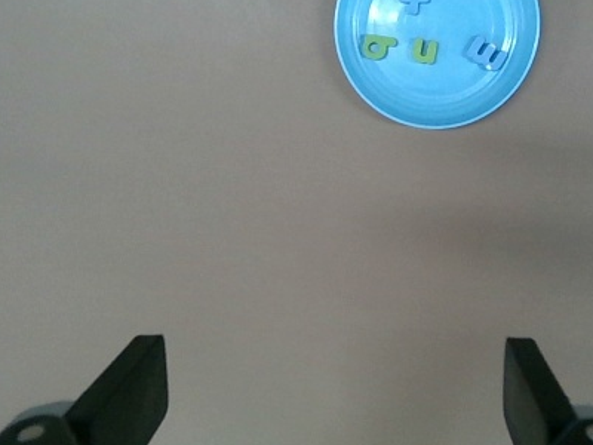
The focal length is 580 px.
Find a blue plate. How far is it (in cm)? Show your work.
Pixel: (436, 24)
Opposite edges: (335, 24), (538, 24)
Size in pixels = 538 - 335 = 203 px
True size ≈ 19.9 cm
Distance = focal length · true size / size in pixels = 580 · 19.9 / 203 = 56.9 cm
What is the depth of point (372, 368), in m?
0.65
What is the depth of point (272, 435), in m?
0.67
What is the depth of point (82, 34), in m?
0.60
